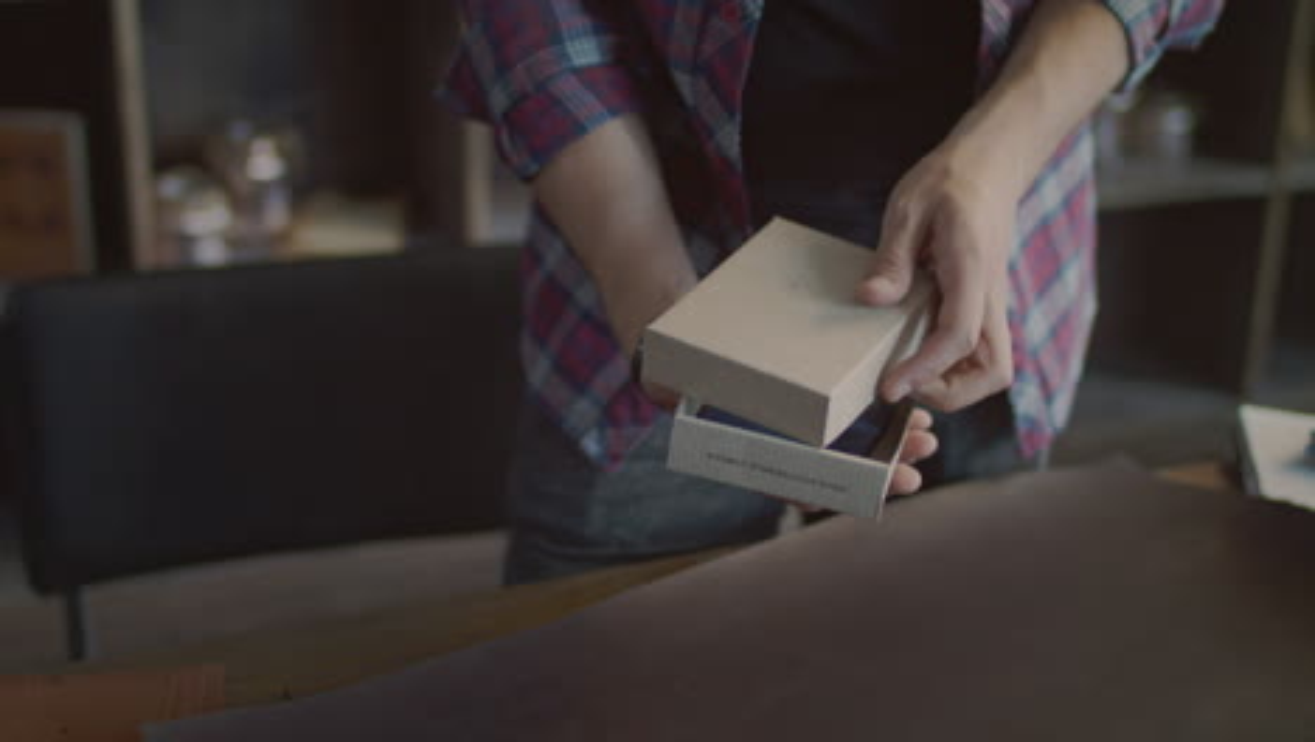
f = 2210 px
The width across the cardboard box located at (785,366) works out to 0.5ft.
In this photo, of the blue jeans located at (695,507) and the box base located at (788,462), the one closer to the camera is the box base.
